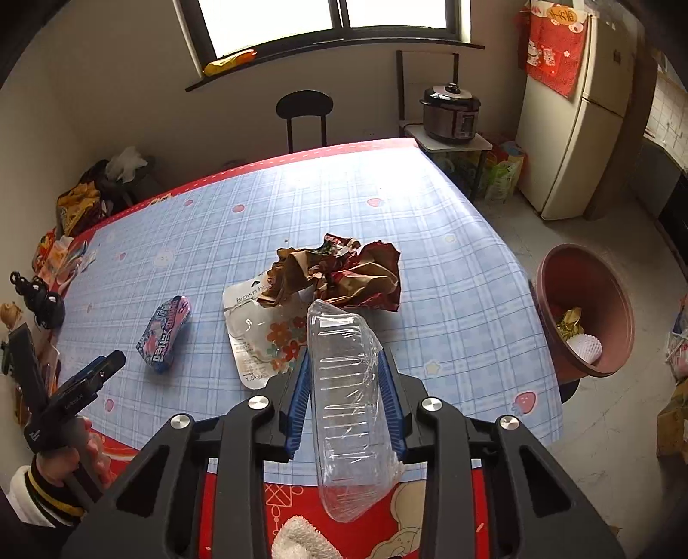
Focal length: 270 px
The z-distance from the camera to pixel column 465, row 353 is 27.6 cm.
